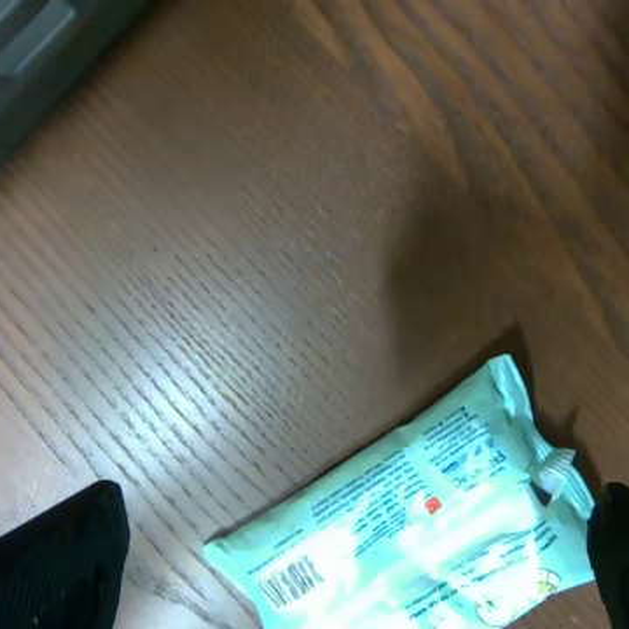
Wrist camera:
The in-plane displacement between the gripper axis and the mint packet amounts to 0.02 metres right and 0.08 metres down.
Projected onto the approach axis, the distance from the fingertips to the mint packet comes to 0.07 metres.
